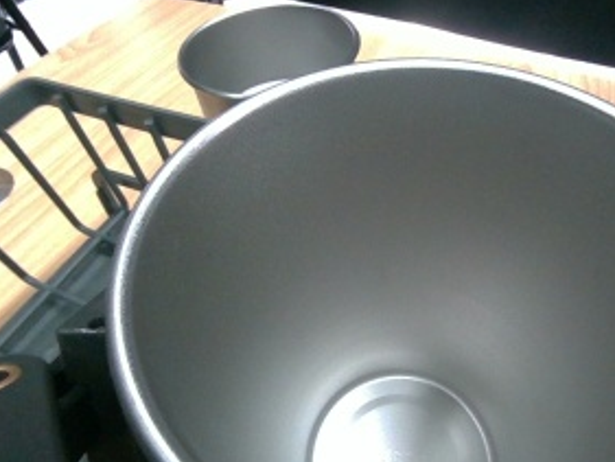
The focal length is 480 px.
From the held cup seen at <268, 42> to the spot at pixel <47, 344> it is 7 inches.
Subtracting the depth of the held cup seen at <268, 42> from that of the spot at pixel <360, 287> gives -6 inches.
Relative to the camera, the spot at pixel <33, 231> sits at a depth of 11 inches.
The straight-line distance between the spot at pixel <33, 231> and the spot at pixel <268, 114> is 10 inches.
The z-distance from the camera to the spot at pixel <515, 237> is 3 inches.
